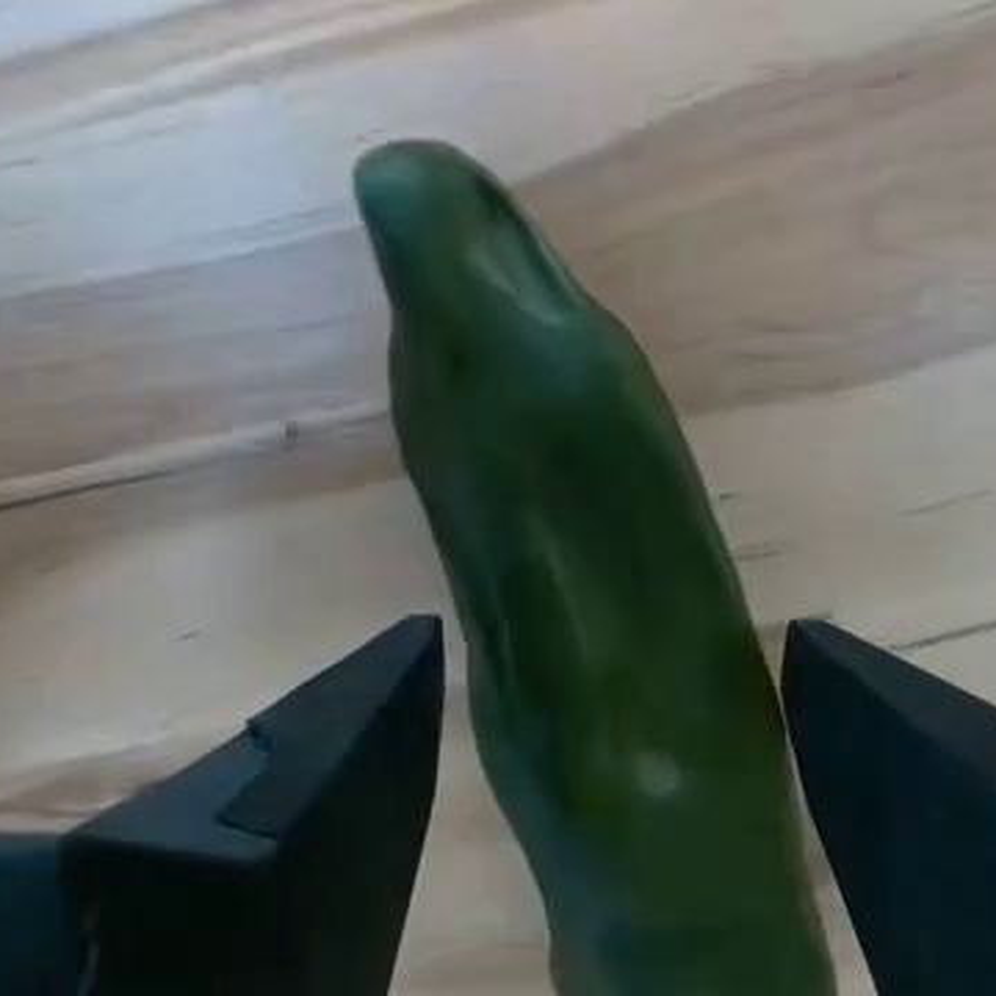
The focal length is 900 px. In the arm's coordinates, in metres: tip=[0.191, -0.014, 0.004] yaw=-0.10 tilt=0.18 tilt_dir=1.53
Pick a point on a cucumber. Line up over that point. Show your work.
Cucumber: at (585, 598)
Going straight down, the gripper lands at: (631, 663)
Error right in the picture ≈ -0.006 m
Error up in the picture ≈ 0.008 m
Picture right, in the arm's axes = (cos(yaw), sin(yaw)) = (cos(-0.10), sin(-0.10)) = (0.995, -0.100)
Picture up, in the arm's axes = (-sin(yaw), cos(yaw)) = (0.100, 0.995)
Move = error right × picture right + error up × picture up = -0.006 × (0.995, -0.100) + 0.008 × (0.100, 0.995) = (-0.005, 0.009) m
Goal = tip + move = (0.191, -0.014) + (-0.005, 0.009) = (0.186, -0.005) m
Distance to move = √((-0.005)² + 0.009²) = 0.010 m
Lined up already (within 0.02 m)? 0.010 < 0.02, so yes
